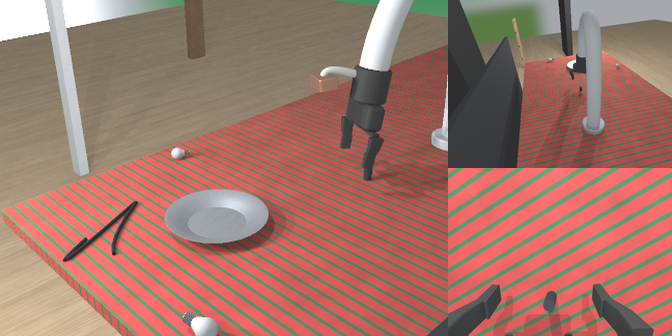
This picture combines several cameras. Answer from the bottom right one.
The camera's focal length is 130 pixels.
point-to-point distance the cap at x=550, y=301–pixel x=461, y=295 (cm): 14.3
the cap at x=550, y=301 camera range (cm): 16.7
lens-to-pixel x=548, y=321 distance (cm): 19.9
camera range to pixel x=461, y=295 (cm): 20.1
